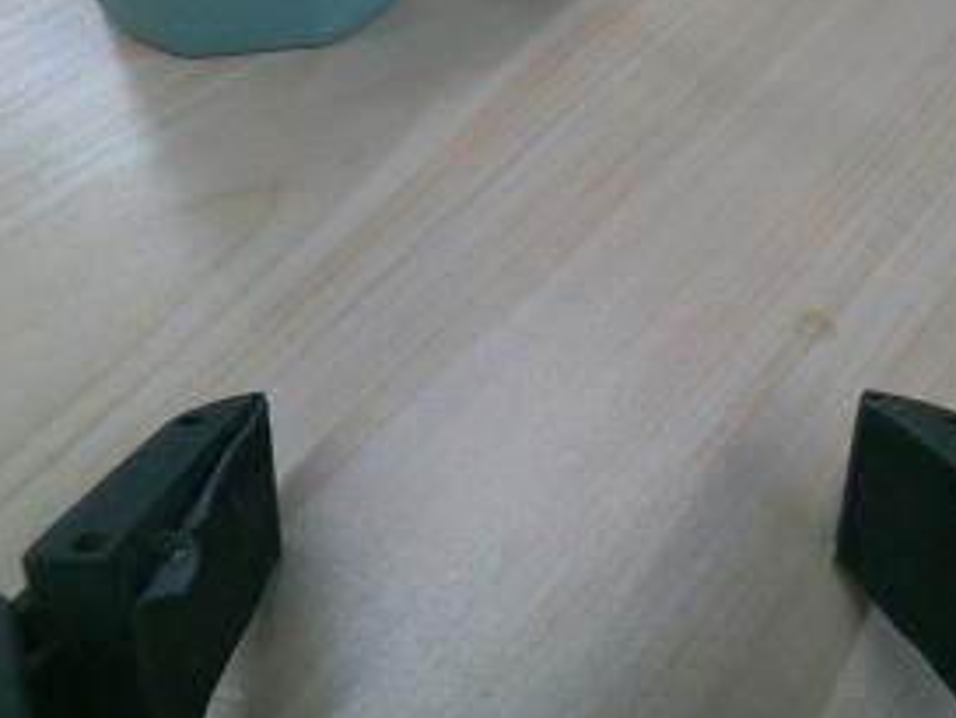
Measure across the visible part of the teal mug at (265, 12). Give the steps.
True size ≈ 5.3 cm
Edges: (106, 12), (379, 12)
Size in the image = 379 − 106 = 273 px
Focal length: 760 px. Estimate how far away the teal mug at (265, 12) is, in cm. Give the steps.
Depth = focal length × true size / size in the image = 760 × 5.3 / 273 = 14.8 cm
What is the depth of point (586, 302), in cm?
12.4
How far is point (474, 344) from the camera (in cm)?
12.0
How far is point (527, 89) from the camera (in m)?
0.148
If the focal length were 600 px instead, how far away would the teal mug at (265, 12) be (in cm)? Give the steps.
Depth = focal length × true size / size in the image = 600 × 5.3 / 273 = 11.6 cm
